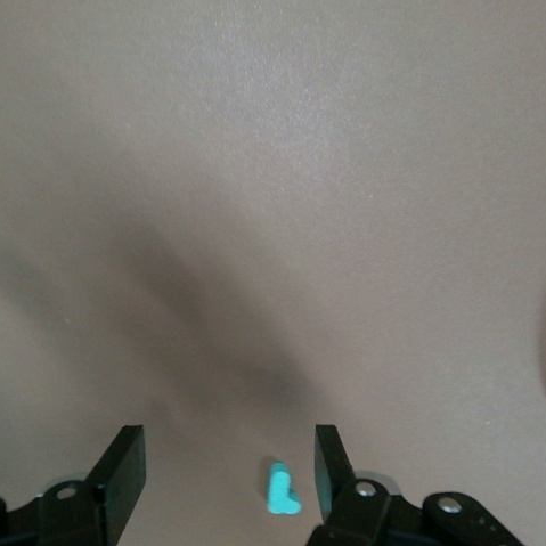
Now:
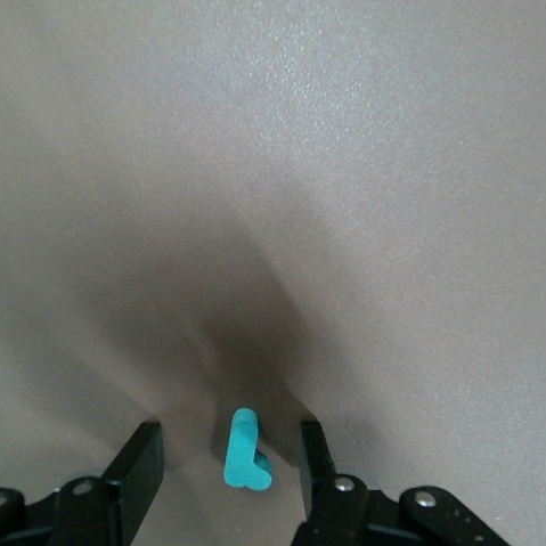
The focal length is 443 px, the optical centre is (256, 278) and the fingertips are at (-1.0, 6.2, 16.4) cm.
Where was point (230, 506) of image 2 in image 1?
[273, 526]
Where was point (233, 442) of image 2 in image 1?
[272, 485]
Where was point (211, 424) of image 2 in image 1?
[255, 474]
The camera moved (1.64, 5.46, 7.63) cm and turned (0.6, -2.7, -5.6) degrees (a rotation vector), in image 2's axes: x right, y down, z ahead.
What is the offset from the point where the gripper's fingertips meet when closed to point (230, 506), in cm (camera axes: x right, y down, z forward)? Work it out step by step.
In image 1: (273, 526)
Lens distortion: small
Without the rotation = (273, 526) rotated by (-0.6, 2.7, 5.6) degrees = (269, 534)
Parallax in x = 269 - 230 = 39 px
Pixels from centre = 269 - 256 = 13 px
Depth = (focal length × move right - pixels from centre × move ahead) / parallax = (443 × 1.64 - 13 × 7.63) / 39 = (726.52 - 99.19) / 39 = 627.33 / 39 = 16.1 cm
Right of the camera = (x - centre x) × depth / focal length = (230 - 256) × 16.1 / 443 = -0.9 cm
Down from the camera = (y - centre y) × depth / focal length = (506 - 278) × 16.1 / 443 = 8.3 cm
From the fingertips = (right, down, depth) - fingertips = (-0.9, 8.3, 16.1) - (-1.0, 6.2, 16.4) = (0.1, 2.1, -0.3) cm
Would closing now pinch that exact spot? no
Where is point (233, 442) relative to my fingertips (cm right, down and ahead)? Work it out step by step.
In image 1: (272, 485)
Lens distortion: small
Without the rotation = (272, 485) rotated by (-0.6, 2.7, 5.6) degrees = (272, 493)
Parallax in y = 493 - 442 = 51 px
Pixels from centre = 493 - 278 = 215 px
Depth = (focal length × move down - pixels from centre × move ahead) / parallax = (443 × 5.46 - 215 × 7.63) / 51 = (2418.78 - 1640.45) / 51 = 778.33 / 51 = 15.3 cm
Right of the camera = (x - centre x) × depth / focal length = (233 - 256) × 15.3 / 443 = -0.8 cm
Down from the camera = (y - centre y) × depth / focal length = (442 - 278) × 15.3 / 443 = 5.7 cm
From the fingertips = (right, down, depth) - fingertips = (-0.8, 5.7, 15.3) - (-1.0, 6.2, 16.4) = (0.2, -0.5, -1.1) cm
Would closing now pinch that exact spot? yes
